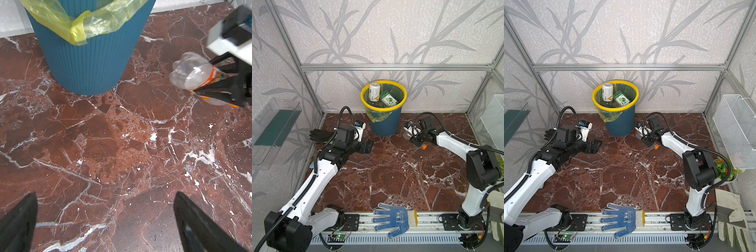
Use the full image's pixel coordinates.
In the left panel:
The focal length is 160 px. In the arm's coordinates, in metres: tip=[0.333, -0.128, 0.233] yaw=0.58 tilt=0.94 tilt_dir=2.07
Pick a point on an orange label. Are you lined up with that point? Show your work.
Orange label: at (216, 74)
Going straight down, the gripper lands at: (90, 199)
Offset right in the picture ≈ 0.219 m
Offset up in the picture ≈ 0.190 m
Picture right, in the arm's axes = (cos(yaw), sin(yaw)) = (cos(0.58), sin(0.58)) = (0.836, 0.548)
Picture up, in the arm's axes = (-sin(yaw), cos(yaw)) = (-0.548, 0.836)
Move = offset right × picture right + offset up × picture up = 0.219 × (0.836, 0.548) + 0.190 × (-0.548, 0.836) = (0.079, 0.279) m
Target = tip + move = (0.333, -0.128) + (0.079, 0.279) = (0.412, 0.151) m
Length of the move = √(0.079² + 0.279²) = 0.290 m
Lined up (within 0.02 m)? 0.290 ≥ 0.02, so no
